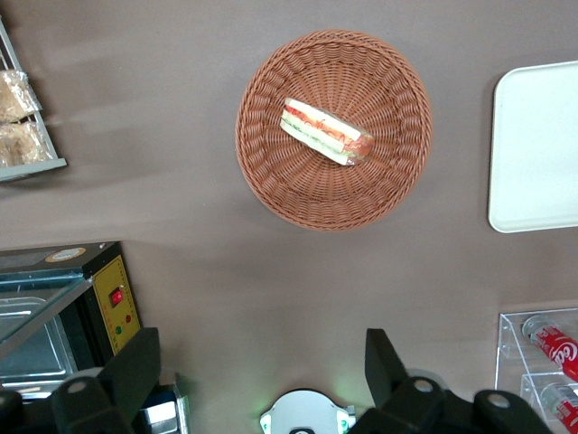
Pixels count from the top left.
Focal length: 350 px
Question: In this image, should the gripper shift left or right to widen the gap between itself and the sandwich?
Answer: left

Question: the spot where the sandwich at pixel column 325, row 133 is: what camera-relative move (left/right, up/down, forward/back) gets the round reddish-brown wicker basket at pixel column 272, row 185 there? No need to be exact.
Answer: right by 0.08 m, then up by 0.06 m, then back by 0.10 m

